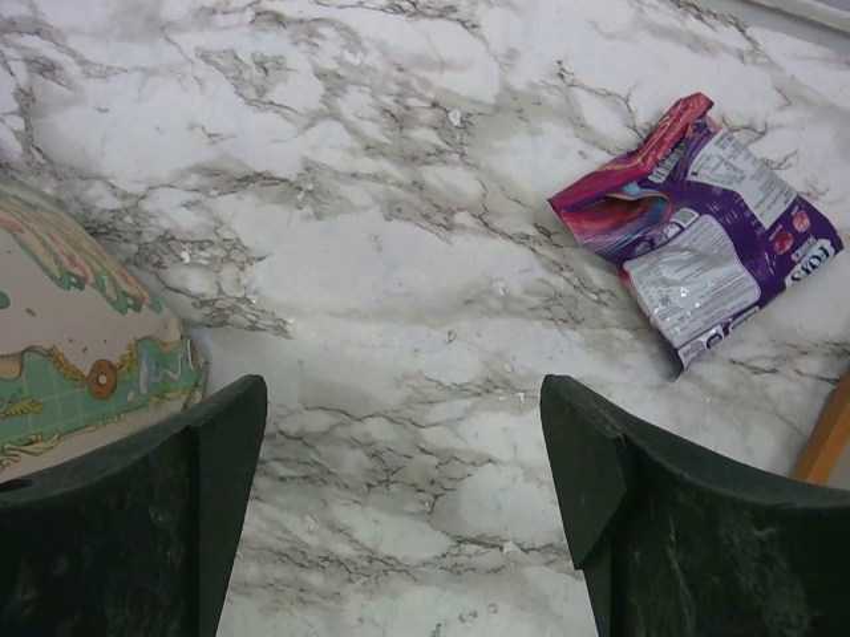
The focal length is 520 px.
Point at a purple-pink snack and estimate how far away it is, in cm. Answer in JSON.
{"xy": [697, 226], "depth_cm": 28.9}
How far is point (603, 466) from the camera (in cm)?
10.1
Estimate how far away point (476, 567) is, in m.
0.314
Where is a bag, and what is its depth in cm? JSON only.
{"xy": [80, 345], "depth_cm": 22.4}
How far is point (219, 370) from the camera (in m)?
0.335
